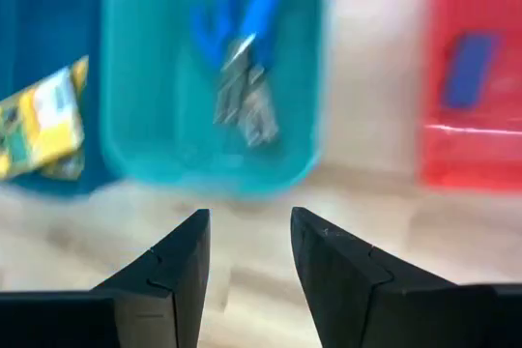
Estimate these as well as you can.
- camera fixed. does the teal bin at (x=166, y=148) move left or right to get centred horizontally?
= right
- Which side should the blue eraser block at (x=472, y=59) be moved toward, right or left in this photo, to come in line with the gripper?
= left
- The blue eraser block at (x=472, y=59) is the goal: which vertical direction on screen gets the teal bin at (x=166, y=148) there?
= up
